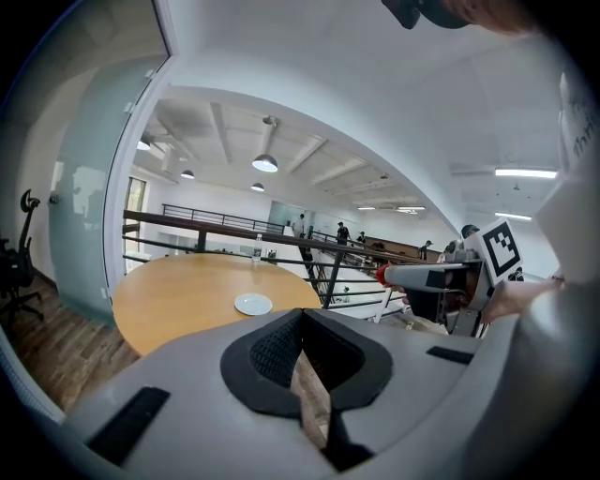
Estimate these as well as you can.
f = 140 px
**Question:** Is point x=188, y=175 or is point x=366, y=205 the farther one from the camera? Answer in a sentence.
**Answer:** The more distant is point x=366, y=205.

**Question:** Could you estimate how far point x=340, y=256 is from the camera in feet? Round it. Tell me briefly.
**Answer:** 5 ft from the camera.

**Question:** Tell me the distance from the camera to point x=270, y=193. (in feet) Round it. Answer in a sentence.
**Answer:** Its depth is about 23 ft.

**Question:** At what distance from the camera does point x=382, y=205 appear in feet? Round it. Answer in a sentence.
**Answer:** The depth is 21 ft.

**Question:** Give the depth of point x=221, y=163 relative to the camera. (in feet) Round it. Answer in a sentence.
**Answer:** I'd estimate 19 ft.

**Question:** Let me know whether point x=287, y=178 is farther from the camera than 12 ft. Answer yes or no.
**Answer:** yes

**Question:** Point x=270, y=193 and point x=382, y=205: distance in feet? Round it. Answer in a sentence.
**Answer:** It comes to 19 ft.

